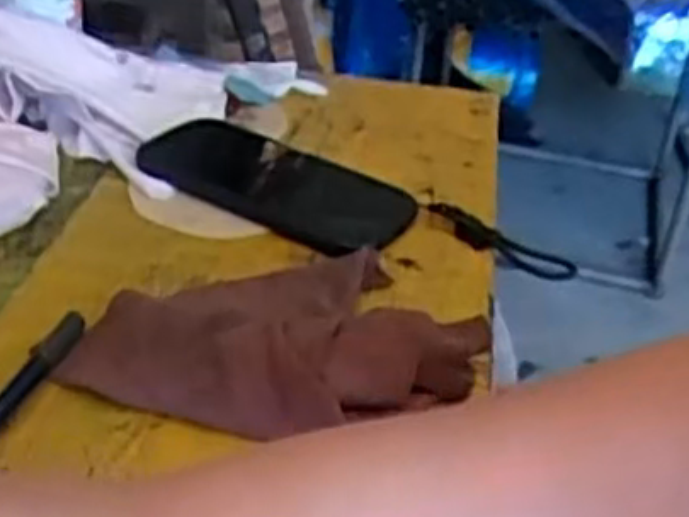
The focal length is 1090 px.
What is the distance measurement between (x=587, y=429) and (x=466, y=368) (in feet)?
0.700

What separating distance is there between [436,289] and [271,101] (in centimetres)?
24.0

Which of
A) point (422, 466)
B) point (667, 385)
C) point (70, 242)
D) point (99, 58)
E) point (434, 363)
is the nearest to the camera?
point (422, 466)

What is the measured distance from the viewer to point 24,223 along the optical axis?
59.0cm

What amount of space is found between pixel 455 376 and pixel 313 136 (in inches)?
10.62

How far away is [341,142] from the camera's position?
0.720m

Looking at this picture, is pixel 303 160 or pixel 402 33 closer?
pixel 303 160

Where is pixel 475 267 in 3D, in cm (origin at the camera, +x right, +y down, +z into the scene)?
(7.3, 0.6, 61.1)

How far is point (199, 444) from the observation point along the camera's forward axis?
0.471 m

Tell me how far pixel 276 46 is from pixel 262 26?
0.025 m

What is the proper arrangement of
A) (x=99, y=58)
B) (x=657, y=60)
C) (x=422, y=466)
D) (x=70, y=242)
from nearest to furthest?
(x=422, y=466) < (x=70, y=242) < (x=99, y=58) < (x=657, y=60)

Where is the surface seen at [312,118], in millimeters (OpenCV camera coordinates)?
(-23, -97, 763)

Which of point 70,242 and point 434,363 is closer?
point 434,363

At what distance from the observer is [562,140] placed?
2.178 m

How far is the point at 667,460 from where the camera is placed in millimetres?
291

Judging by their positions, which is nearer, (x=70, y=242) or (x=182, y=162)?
(x=70, y=242)

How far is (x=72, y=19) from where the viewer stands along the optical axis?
0.742 metres

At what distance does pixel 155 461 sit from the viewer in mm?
462

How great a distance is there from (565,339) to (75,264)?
1.289 meters

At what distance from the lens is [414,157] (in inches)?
28.33

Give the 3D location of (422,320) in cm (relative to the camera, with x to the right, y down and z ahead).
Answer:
(3.7, 3.0, 52.0)

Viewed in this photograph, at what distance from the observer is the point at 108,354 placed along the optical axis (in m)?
0.491

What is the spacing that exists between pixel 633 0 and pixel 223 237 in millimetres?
949
